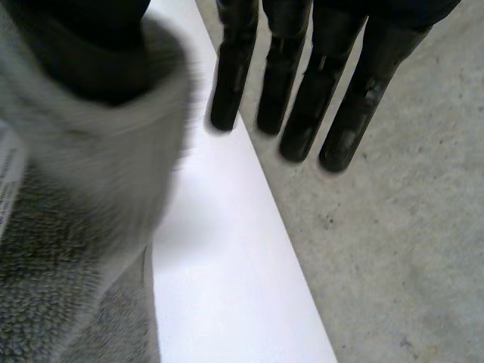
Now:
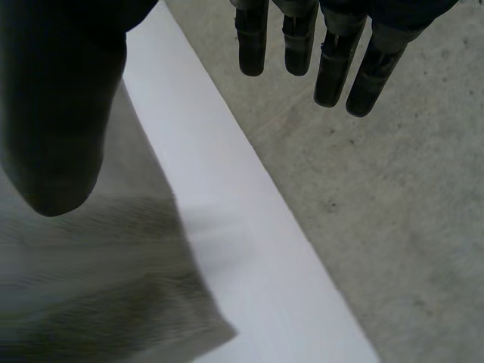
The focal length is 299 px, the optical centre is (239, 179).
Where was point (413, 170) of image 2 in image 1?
[427, 199]
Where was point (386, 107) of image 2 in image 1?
[410, 125]
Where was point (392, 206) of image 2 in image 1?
[397, 234]
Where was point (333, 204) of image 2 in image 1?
[331, 220]
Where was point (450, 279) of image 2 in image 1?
[445, 323]
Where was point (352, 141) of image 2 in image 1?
[365, 156]
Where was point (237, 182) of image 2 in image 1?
[233, 178]
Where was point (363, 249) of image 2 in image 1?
[355, 275]
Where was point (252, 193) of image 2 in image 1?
[247, 193]
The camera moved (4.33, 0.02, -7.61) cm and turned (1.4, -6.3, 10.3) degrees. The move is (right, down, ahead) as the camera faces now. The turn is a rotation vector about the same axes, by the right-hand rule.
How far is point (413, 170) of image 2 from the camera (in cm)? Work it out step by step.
Match in image 1: (427, 199)
Lens distortion: small
Corrected for the turn = (427, 199) rotated by (-1.4, 6.3, -10.3) degrees = (478, 168)
Parallax in x = 478 − 413 = 65 px
Pixels from centre = 478 − 239 = 239 px
Depth = (focal length × move right − pixels from centre × move ahead) / parallax = (299 × 4.33 − 239 × (-7.61)) / 65 = (1294.67 − (-1818.79)) / 65 = 3113.46 / 65 = 47.9 cm
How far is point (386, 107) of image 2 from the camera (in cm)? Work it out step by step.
Match in image 1: (410, 125)
Lens distortion: small
Corrected for the turn = (410, 125) rotated by (-1.4, 6.3, -10.3) degrees = (442, 94)
Parallax in x = 442 − 386 = 56 px
Pixels from centre = 442 − 239 = 203 px
Depth = (focal length × move right − pixels from centre × move ahead) / parallax = (299 × 4.33 − 203 × (-7.61)) / 56 = (1294.67 − (-1544.83)) / 56 = 2839.5 / 56 = 50.7 cm
